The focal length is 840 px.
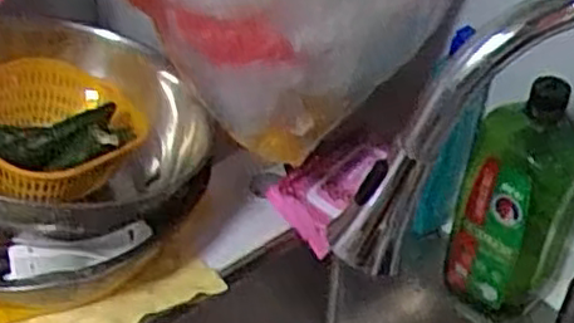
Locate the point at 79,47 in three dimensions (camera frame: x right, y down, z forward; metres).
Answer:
(-0.223, -0.123, 0.906)

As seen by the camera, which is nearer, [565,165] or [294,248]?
[565,165]

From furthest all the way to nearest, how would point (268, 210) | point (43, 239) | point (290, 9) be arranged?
1. point (268, 210)
2. point (43, 239)
3. point (290, 9)

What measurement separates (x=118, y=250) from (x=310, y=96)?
22.9 centimetres

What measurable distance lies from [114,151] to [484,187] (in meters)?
0.330

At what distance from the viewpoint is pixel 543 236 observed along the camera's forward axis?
0.760 m

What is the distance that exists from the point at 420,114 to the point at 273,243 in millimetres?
383

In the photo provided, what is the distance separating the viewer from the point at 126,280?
0.823 meters

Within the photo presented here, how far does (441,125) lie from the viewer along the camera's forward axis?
1.744 ft

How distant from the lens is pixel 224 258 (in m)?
0.896

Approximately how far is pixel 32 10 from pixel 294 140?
1.205ft

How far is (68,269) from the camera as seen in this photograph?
2.494 ft

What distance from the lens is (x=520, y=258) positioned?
793 millimetres

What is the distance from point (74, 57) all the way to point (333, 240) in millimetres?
431

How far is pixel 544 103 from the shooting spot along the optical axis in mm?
704

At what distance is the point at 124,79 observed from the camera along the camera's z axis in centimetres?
88.4

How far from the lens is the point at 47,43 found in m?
0.914

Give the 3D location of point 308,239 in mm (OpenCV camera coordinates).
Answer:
(22, 82, 883)

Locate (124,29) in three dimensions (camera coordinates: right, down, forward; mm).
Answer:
(-171, -139, 885)

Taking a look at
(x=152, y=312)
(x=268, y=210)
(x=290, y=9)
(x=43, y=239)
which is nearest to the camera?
(x=290, y=9)

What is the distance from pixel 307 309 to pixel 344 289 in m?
0.051
